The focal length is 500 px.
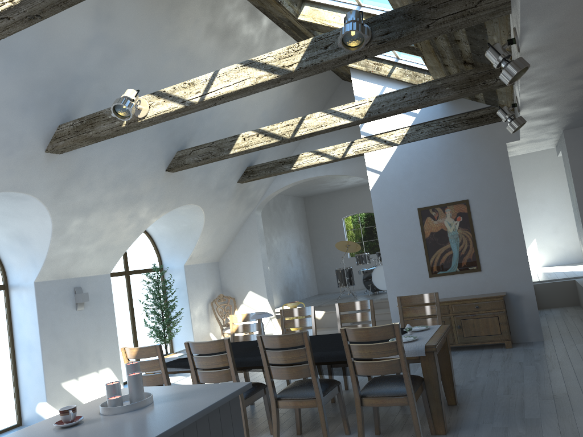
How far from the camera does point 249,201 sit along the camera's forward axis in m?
9.76

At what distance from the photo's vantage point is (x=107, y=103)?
18.1 feet

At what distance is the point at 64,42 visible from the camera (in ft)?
15.3

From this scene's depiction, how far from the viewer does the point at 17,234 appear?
636cm

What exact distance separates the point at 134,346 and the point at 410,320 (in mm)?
5143

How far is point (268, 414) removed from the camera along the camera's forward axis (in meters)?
4.75

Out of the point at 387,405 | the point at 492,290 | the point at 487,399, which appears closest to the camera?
the point at 387,405

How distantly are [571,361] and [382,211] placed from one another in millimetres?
3239

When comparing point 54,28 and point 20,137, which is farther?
point 20,137

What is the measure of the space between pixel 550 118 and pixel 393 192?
2486mm

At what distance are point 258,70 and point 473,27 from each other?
1901mm

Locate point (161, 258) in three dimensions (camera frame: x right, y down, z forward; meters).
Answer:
(-2.47, 0.76, 9.64)

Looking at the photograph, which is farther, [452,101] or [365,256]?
[365,256]

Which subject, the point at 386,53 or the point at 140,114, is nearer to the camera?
the point at 140,114

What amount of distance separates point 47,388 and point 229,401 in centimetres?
455

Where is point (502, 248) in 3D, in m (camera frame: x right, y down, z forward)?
(2.96, 0.43, 7.10)

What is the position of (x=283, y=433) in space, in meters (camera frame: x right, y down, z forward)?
(-0.08, 2.01, 4.72)

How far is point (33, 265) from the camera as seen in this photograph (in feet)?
21.4

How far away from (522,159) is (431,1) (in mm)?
10399

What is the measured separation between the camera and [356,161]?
9.32 meters

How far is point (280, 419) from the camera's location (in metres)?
5.16

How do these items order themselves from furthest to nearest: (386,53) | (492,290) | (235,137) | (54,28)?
(386,53) → (492,290) → (235,137) → (54,28)

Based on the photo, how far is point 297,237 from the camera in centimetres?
1444
